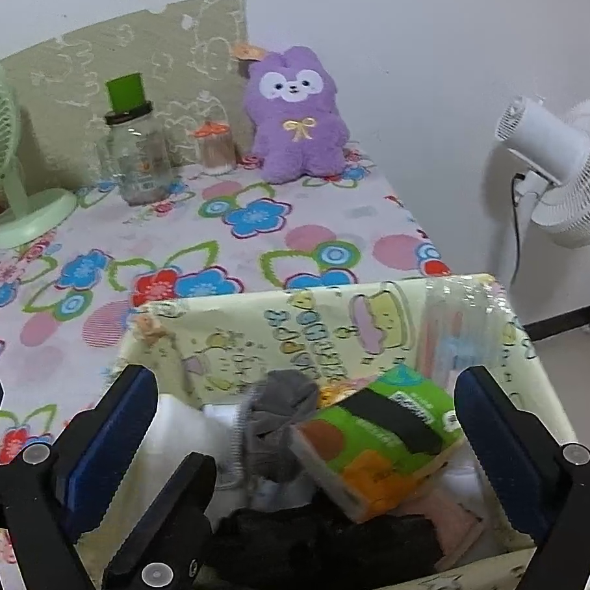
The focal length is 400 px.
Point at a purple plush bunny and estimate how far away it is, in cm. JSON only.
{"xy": [292, 95], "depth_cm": 53.0}
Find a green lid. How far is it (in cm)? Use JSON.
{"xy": [125, 89], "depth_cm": 46.7}
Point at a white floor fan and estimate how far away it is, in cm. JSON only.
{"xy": [587, 156], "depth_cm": 52.5}
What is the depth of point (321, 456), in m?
0.15
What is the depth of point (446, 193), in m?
0.77
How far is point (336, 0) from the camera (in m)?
0.55
